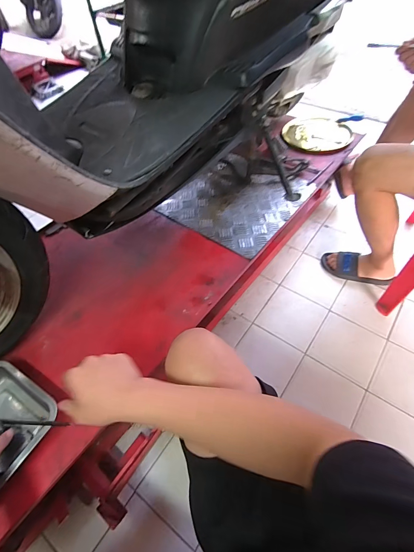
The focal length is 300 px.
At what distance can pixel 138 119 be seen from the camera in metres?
0.634

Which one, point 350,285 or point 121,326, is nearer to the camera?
point 121,326

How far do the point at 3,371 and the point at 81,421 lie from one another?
1.199 feet

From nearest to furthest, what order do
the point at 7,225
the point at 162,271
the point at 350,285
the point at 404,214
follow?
the point at 7,225, the point at 162,271, the point at 350,285, the point at 404,214

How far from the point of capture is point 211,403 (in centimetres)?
38.3

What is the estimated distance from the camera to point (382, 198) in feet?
2.613

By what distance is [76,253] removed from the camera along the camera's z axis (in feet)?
2.842

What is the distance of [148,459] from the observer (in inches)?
32.10

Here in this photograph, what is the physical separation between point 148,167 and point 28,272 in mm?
325

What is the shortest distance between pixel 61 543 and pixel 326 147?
142.1 centimetres

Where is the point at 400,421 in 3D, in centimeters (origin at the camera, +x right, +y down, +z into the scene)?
(53.4, 40.1, 83.0)

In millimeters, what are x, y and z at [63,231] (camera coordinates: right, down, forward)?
(-432, -132, 904)

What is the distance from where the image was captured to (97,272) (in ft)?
2.707

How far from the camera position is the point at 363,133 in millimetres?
1133

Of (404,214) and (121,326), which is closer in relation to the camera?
(121,326)

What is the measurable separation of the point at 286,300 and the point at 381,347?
1.071ft

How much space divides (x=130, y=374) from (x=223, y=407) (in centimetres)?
13.3

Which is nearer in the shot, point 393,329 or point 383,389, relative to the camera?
point 383,389

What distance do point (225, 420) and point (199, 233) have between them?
595 millimetres

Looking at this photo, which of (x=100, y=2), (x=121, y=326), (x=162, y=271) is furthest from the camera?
(x=100, y=2)

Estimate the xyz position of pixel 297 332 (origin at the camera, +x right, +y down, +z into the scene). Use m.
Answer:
(0.302, 0.189, 1.009)

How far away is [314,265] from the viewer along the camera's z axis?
117.2cm

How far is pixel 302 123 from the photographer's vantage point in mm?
1200
